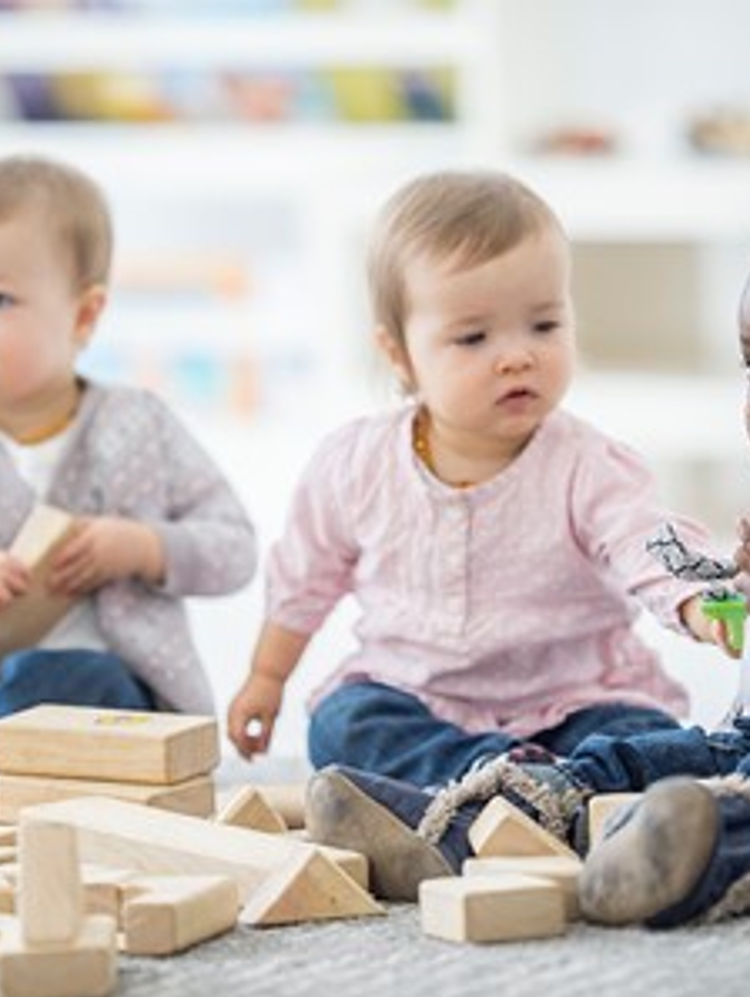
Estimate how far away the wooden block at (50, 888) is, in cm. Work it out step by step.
Endpoints: (49, 819), (49, 944)
Physical span ≈ 6.9 cm
Apparent span = 944 - 819 = 125 px
Focal length ≈ 4770 px
Distance = focal length * physical span / apparent span = 4770 * 6.9 / 125 = 263.3 cm
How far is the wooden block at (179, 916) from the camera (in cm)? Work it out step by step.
Endpoints: (118, 918), (239, 914)
Physical span ≈ 6.9 cm
Apparent span = sqrt((239 - 118)^2 + (918 - 914)^2) = 121 px
Distance = focal length * physical span / apparent span = 4770 * 6.9 / 121 = 272.0 cm
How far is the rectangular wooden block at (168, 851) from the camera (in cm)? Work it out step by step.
Endpoints: (21, 816), (277, 871)
Physical span ≈ 15.7 cm
Apparent span = sqrt((277 - 21)^2 + (871 - 816)^2) = 262 px
Distance = focal length * physical span / apparent span = 4770 * 15.7 / 262 = 285.8 cm
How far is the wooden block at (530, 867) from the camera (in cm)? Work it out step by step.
Endpoints: (465, 862), (578, 911)
Physical span ≈ 7.2 cm
Apparent span = sqrt((578 - 465)^2 + (911 - 862)^2) = 123 px
Distance = focal length * physical span / apparent span = 4770 * 7.2 / 123 = 279.2 cm
